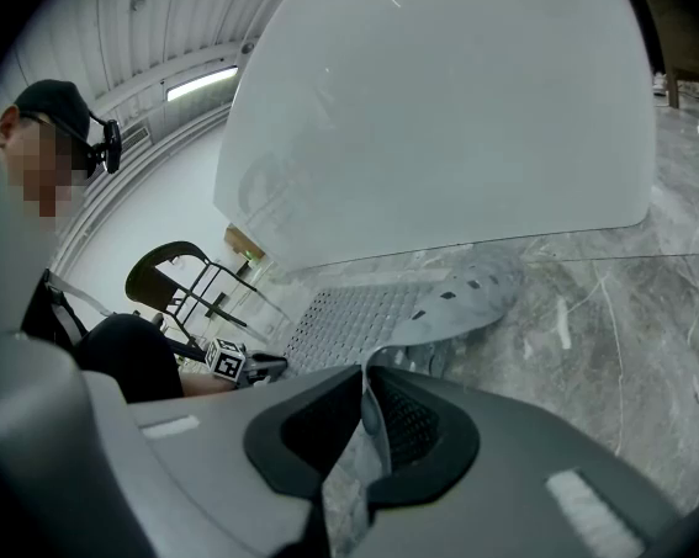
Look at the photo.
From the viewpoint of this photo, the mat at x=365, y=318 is 42cm away.
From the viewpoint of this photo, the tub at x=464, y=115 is 18cm away.
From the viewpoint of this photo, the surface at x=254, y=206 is 67cm away.
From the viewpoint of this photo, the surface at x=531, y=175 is 18cm away.
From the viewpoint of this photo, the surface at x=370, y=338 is 37cm away.
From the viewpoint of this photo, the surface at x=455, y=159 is 24cm away.
